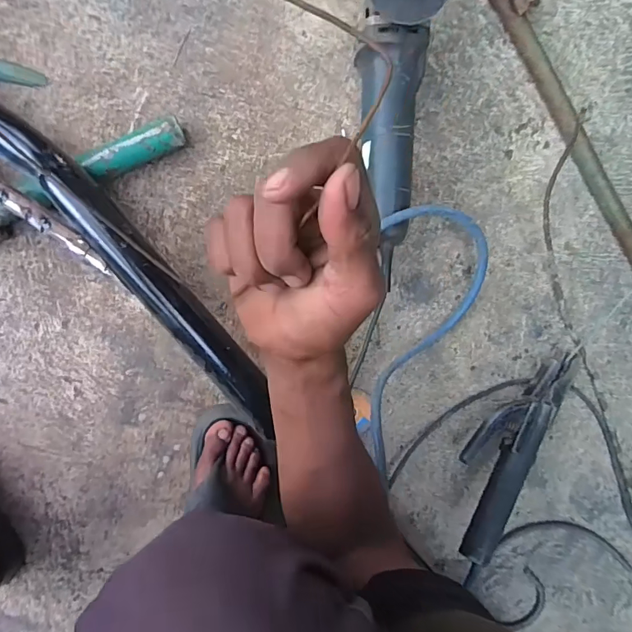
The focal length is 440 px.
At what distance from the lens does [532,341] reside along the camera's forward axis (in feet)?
1.899

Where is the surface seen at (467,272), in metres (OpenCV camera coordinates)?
(0.183, -0.051, 0.554)

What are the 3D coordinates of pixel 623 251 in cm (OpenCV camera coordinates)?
(38.2, -7.8, 58.0)

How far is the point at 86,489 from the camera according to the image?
501 millimetres

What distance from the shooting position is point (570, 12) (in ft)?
1.768

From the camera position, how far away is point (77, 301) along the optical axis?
0.477m

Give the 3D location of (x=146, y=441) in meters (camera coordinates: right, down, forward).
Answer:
(-0.205, 0.152, 0.507)

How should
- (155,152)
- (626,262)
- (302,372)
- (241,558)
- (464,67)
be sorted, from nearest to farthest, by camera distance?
(241,558), (302,372), (155,152), (464,67), (626,262)

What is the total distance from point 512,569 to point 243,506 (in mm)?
411

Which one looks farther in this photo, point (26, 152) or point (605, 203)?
point (605, 203)

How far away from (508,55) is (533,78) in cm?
4.0

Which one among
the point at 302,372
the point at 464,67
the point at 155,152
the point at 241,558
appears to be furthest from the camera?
the point at 464,67

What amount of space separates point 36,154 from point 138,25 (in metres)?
0.188

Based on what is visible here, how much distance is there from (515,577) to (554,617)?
95 millimetres

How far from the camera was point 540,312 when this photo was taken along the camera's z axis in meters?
0.576

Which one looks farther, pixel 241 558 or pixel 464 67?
pixel 464 67

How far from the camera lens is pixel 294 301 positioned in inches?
8.78

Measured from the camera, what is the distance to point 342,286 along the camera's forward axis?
20.9 cm

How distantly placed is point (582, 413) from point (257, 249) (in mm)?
575

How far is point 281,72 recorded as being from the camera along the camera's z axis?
491 millimetres

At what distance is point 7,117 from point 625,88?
673mm

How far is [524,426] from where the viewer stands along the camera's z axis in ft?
1.780

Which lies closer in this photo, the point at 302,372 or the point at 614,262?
the point at 302,372
